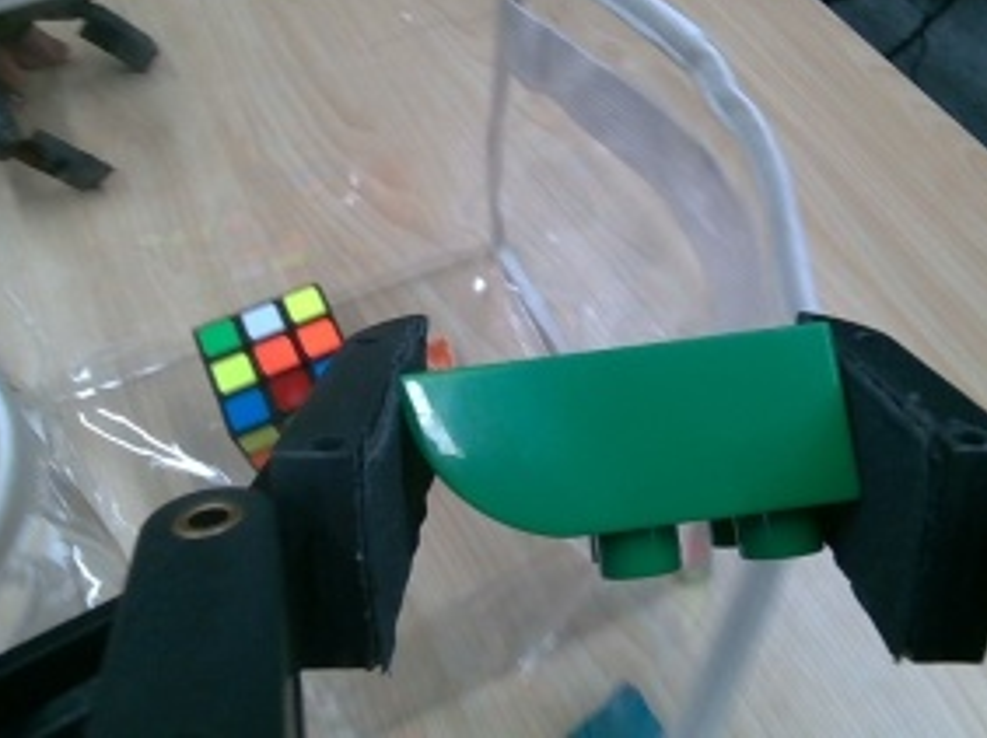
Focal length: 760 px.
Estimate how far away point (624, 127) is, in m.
0.260
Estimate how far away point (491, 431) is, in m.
0.084
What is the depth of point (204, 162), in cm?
43.2
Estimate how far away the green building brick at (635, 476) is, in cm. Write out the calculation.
Actual size ~ 2.5 cm
Edges: (620, 351), (647, 573)
Size in the image = sqrt((647 - 620)**2 + (573 - 351)**2) = 224 px
Distance from the camera = focal length * actual size / size in the image = 760 * 2.5 / 224 = 8.5 cm
